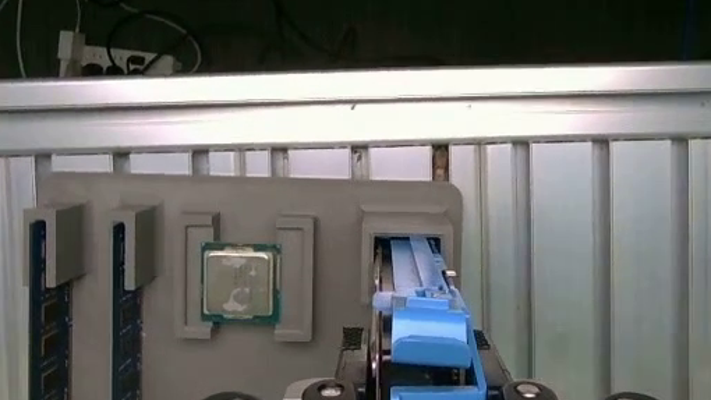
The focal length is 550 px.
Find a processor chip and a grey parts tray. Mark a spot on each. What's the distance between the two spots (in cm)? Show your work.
Processor chip: pixel (240, 289), depth ≈ 25.7 cm
Grey parts tray: pixel (324, 222), depth ≈ 26.7 cm
Offset in the image plane ≈ 4.8 cm
Depth offset = 26.7 - 25.7 = 1.0 cm
Straight-line distance = √(offset in the image plane² + depth offset²) = √(4.8² + 1.0²) = 4.9 cm
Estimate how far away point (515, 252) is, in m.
0.276
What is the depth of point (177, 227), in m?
0.261
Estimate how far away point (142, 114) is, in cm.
27.4
